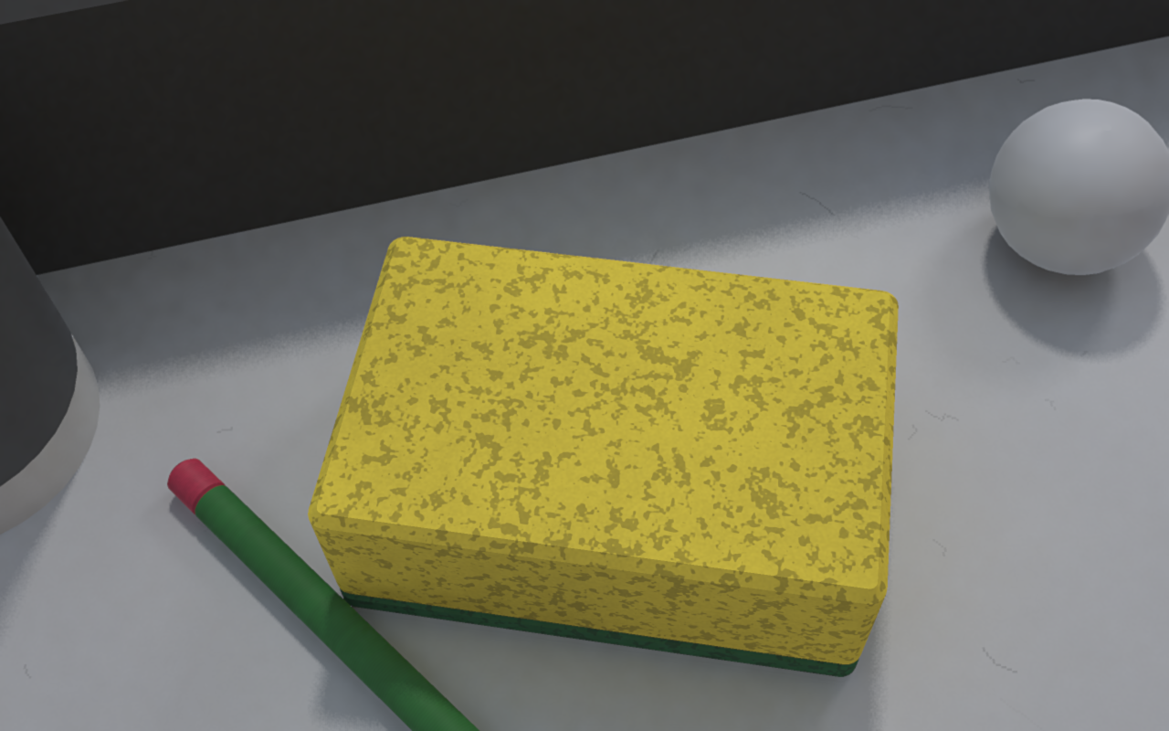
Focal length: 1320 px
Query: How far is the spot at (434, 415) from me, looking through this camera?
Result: Maybe 25 cm.
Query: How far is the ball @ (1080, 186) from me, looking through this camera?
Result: Maybe 28 cm.
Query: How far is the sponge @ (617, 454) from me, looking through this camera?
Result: Maybe 25 cm.
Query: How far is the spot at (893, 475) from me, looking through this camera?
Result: Maybe 29 cm.
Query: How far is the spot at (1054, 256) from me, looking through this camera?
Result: Maybe 30 cm.
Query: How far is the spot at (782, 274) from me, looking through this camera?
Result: Maybe 32 cm.
